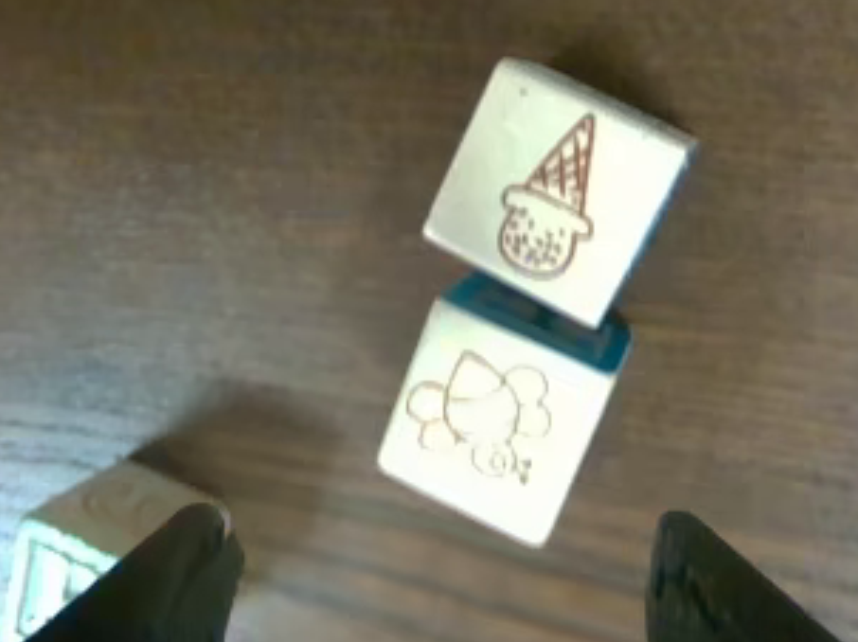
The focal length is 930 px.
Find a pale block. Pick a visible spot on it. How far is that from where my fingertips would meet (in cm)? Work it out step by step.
Where the fingertips would meet: at (430, 557), depth ≈ 9.5 cm
Pale block: at (563, 177), depth ≈ 13.4 cm
Forward = object depth − fingertip depth = 13.4 − 9.5 = 3.9 cm
Right of the fingertips ≈ 1.9 cm
Down from the fingertips ≈ -4.1 cm
Straight-line distance = √(forward² + right² + down²) = √(3.9² + 1.9² + (-4.1)²) = 6.0 cm
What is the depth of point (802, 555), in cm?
16.0
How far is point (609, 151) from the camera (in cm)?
13.2
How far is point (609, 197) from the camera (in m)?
0.132
